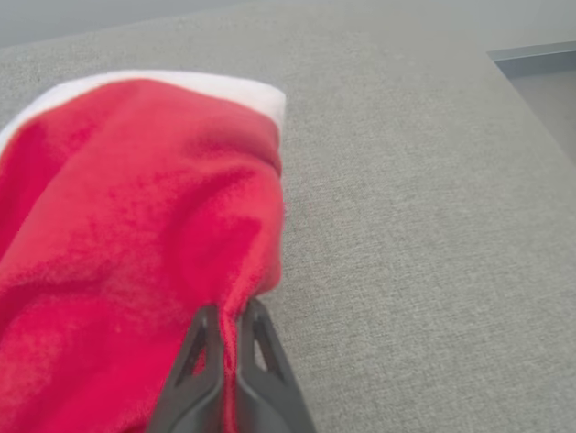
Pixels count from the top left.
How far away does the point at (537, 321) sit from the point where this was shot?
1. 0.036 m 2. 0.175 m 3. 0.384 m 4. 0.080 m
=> 2.
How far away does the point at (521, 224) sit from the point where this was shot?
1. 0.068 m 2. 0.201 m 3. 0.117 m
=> 2.
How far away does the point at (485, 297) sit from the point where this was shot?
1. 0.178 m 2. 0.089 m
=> 1.
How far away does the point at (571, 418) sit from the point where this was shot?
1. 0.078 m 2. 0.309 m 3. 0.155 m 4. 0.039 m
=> 3.
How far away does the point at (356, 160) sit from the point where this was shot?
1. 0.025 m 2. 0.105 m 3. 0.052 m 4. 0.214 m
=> 4.
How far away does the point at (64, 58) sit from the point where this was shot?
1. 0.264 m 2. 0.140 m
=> 1.
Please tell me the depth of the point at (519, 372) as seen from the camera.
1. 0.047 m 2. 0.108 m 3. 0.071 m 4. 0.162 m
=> 4.
